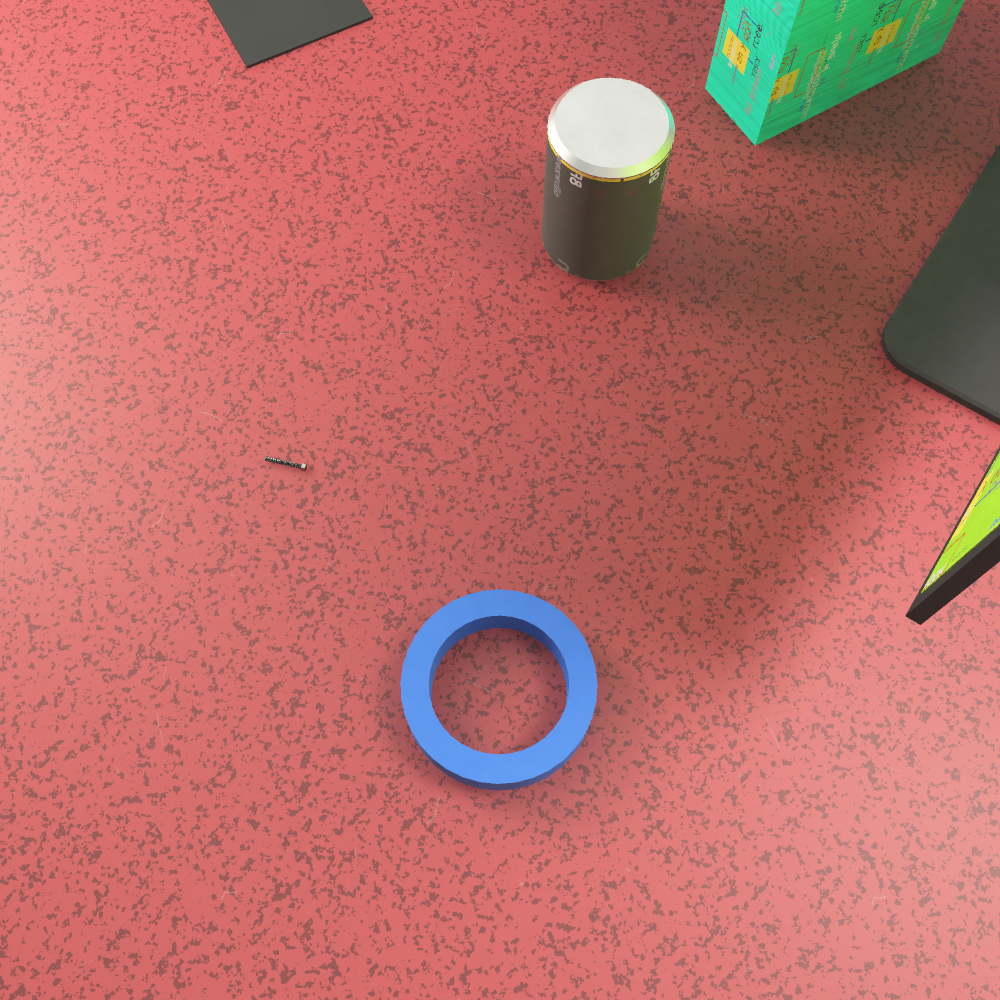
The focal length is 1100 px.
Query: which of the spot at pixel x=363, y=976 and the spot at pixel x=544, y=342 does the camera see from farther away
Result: the spot at pixel x=544, y=342
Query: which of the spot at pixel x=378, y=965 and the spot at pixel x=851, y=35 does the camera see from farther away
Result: the spot at pixel x=851, y=35
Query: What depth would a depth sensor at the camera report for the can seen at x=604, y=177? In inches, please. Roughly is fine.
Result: 24 inches
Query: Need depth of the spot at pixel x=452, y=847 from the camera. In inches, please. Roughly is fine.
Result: 23 inches
